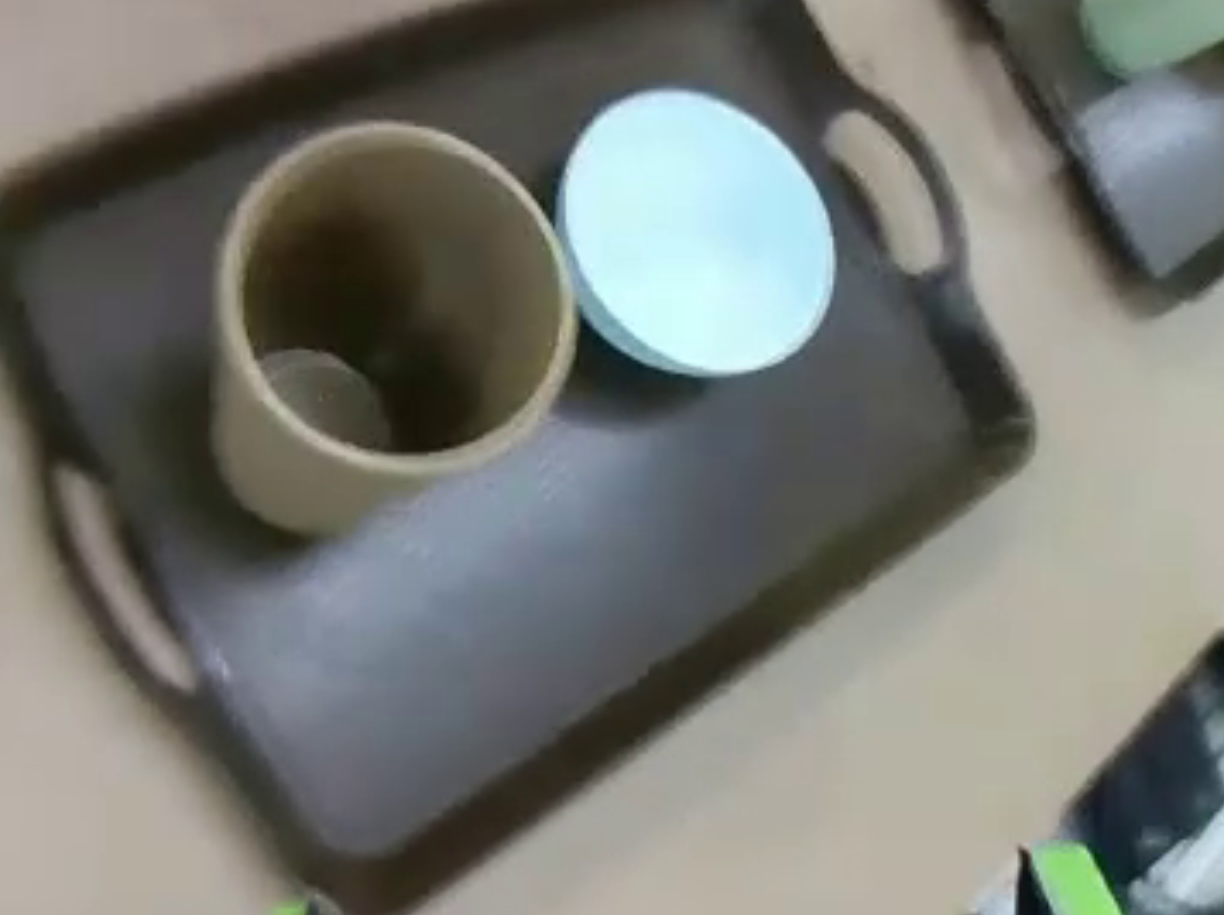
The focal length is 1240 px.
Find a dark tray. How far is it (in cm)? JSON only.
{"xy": [413, 680], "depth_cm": 42.8}
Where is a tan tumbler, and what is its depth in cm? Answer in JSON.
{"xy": [396, 310], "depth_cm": 38.8}
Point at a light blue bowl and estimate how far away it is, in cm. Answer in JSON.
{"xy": [694, 217], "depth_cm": 46.7}
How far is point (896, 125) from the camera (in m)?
0.568
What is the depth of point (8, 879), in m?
0.343
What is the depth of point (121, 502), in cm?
38.6
